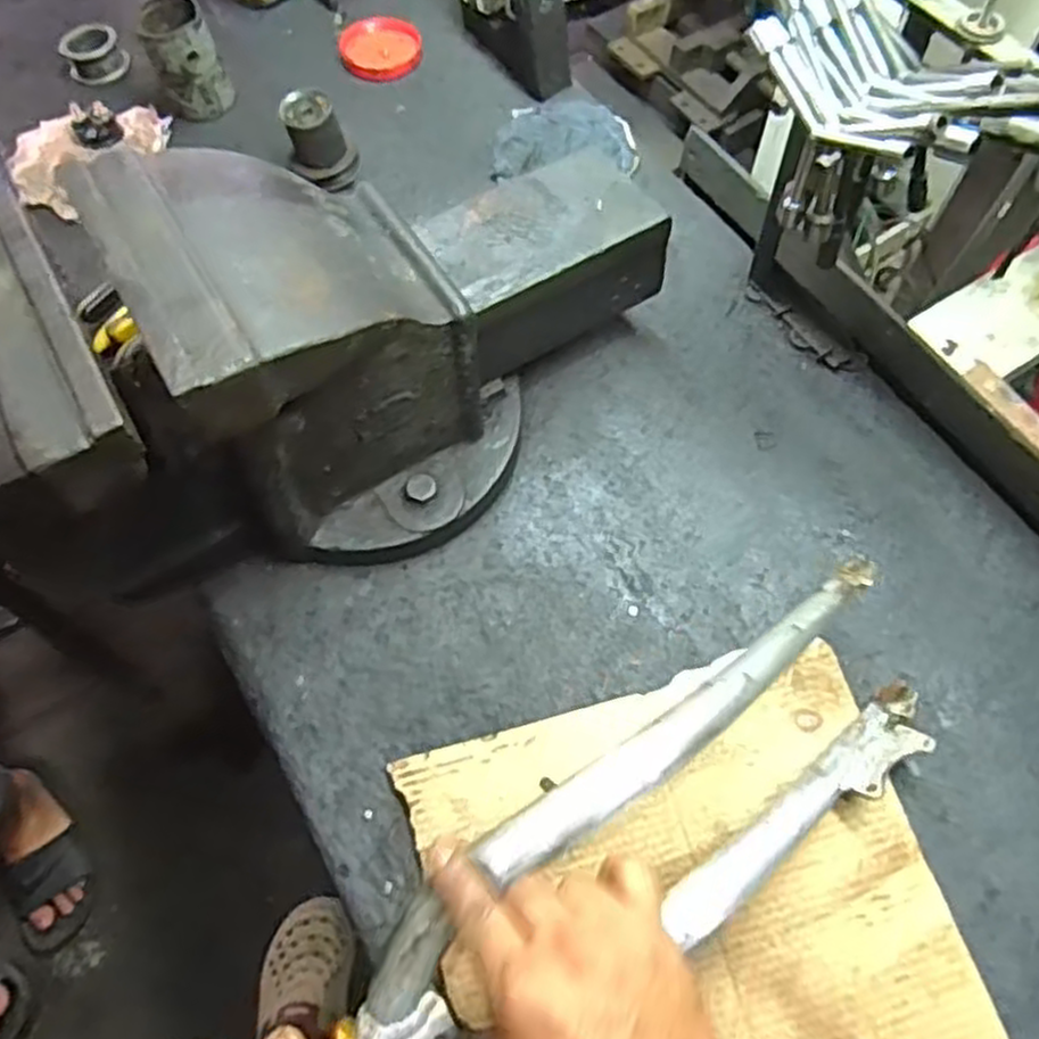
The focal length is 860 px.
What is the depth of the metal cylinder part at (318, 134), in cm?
86.1
